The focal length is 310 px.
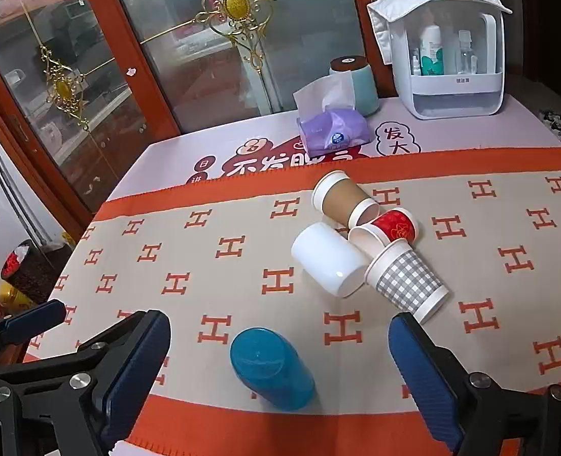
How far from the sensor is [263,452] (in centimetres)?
28.3

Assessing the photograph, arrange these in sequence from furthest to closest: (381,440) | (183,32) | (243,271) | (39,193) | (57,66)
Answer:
(39,193), (57,66), (183,32), (243,271), (381,440)

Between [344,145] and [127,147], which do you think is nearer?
[344,145]

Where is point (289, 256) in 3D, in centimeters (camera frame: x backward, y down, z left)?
(-47.7, 4.4, -1.4)

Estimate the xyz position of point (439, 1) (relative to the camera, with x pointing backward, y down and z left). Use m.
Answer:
(-0.465, -0.482, -0.336)

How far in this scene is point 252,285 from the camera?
0.457 metres

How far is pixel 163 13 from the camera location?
0.682 m

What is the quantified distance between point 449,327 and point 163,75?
96.3 centimetres

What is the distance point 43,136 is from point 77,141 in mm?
182

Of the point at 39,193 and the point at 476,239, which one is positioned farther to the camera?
the point at 39,193

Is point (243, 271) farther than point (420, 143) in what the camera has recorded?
No

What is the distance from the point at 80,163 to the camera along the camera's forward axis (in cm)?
130.2

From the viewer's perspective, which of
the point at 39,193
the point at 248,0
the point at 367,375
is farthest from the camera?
the point at 39,193

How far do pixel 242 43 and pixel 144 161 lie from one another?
46.0cm

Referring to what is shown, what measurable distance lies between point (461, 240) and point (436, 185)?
0.128m

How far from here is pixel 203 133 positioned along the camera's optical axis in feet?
2.953

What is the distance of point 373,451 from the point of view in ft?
0.839

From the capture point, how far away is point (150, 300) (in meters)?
0.486

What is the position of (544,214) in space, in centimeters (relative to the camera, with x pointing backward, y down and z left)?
(-38.5, -2.7, -44.4)

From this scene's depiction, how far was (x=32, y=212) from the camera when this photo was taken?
4.066 ft

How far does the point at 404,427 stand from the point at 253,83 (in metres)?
0.894

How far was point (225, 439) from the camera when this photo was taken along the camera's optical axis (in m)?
0.302

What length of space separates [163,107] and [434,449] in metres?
1.047
